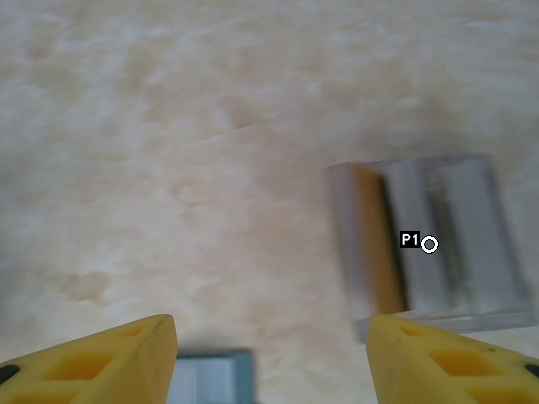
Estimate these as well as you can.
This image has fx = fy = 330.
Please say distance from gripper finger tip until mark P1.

My estimate: 12.3 cm.

